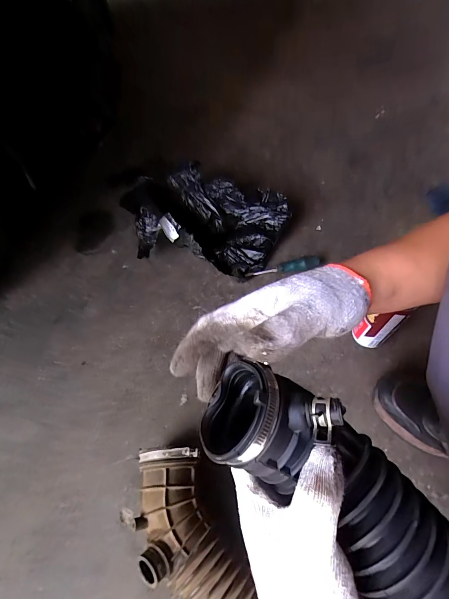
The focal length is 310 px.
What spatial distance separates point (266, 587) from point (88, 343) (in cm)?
55.3

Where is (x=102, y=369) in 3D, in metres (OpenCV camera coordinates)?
(-0.247, 0.141, 0.626)

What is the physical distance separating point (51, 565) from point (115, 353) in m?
0.341

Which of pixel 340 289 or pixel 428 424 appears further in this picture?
pixel 428 424

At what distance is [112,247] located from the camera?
2.611 feet

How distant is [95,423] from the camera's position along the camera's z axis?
569mm

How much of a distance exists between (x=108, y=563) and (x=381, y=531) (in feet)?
1.470

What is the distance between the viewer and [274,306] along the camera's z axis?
0.251m

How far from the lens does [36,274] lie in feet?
2.495

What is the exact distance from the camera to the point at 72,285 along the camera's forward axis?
733mm

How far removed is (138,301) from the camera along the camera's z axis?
0.688 meters

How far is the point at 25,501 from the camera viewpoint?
1.684 feet

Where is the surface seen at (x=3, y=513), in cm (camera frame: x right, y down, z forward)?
(-36.3, 35.1, 50.8)

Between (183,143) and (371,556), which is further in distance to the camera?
(183,143)

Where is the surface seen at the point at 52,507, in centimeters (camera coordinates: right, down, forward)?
(-28.2, 34.1, 50.7)

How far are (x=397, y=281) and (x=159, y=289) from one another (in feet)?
1.743

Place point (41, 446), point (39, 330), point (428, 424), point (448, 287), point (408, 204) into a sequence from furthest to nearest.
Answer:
point (408, 204) > point (39, 330) > point (41, 446) > point (428, 424) > point (448, 287)

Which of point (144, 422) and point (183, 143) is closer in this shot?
point (144, 422)

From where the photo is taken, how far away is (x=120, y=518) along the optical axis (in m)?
0.494

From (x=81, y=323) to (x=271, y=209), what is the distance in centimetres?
51.9

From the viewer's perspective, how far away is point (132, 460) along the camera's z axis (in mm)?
532

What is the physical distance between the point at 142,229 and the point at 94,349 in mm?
276

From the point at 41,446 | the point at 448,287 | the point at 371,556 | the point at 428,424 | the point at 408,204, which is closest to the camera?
the point at 371,556
